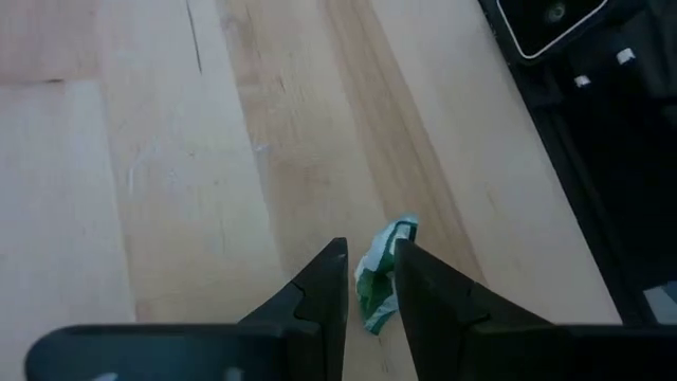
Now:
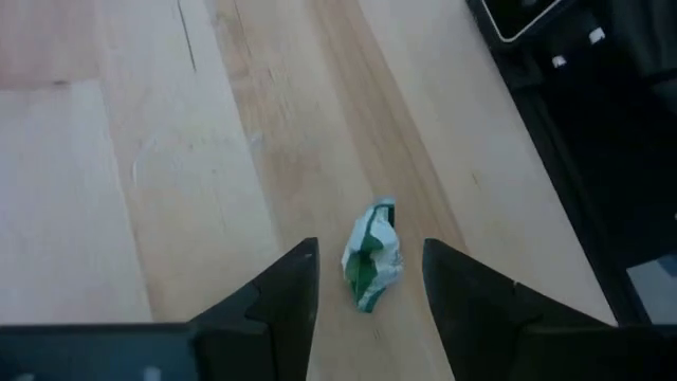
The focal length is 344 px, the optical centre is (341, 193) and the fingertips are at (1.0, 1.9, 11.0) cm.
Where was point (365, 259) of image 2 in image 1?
[381, 277]
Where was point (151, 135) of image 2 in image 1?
[150, 141]
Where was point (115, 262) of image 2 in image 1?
[102, 276]
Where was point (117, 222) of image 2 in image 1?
[108, 232]
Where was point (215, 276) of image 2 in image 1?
[211, 296]
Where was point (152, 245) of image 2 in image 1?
[144, 258]
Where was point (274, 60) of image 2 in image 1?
[286, 68]
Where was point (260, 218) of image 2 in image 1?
[264, 234]
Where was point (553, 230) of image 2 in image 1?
[569, 250]
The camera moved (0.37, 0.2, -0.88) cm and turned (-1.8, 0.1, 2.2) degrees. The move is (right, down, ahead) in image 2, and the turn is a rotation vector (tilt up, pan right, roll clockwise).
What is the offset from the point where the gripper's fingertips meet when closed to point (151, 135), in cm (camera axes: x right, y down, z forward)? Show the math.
Same point in image 1: (150, 141)
Lens distortion: small
Corrected for the turn = (150, 141) rotated by (1.8, -0.1, -2.2) degrees = (146, 137)
Shift in x = 146 - 151 = -5 px, too small to triangulate
Estimated depth ≈ 12.6 cm
Right of the camera = (x - centre x) × depth / focal length = (151 - 341) × 12.6 / 344 = -7.0 cm
Down from the camera = (y - centre y) × depth / focal length = (135 - 193) × 12.6 / 344 = -2.1 cm
Offset = (right, down, depth) - fingertips = (-7.0, -2.1, 12.6) - (1.0, 1.9, 11.0) = (-8.0, -4.0, 1.6) cm
Would the fingertips close on that exact spot? no
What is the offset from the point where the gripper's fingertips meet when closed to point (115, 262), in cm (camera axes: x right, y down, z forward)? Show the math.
Same point in image 1: (102, 276)
Lens distortion: small
Corrected for the turn = (102, 276) rotated by (1.8, -0.1, -2.2) degrees = (106, 274)
Shift in y = 274 - 262 = 12 px
Pixels from centre = 274 - 193 = 81 px
Depth = (focal length × move down - pixels from centre × move ahead) / shift = (344 × 0.2 - 81 × (-0.88)) / 12 = (68.8 - (-71.28)) / 12 = 140.08 / 12 = 11.7 cm
Right of the camera = (x - centre x) × depth / focal length = (115 - 341) × 11.7 / 344 = -7.7 cm
Down from the camera = (y - centre y) × depth / focal length = (262 - 193) × 11.7 / 344 = 2.3 cm
Offset = (right, down, depth) - fingertips = (-7.7, 2.3, 11.7) - (1.0, 1.9, 11.0) = (-8.7, 0.4, 0.7) cm
Would the fingertips close on that exact spot? no
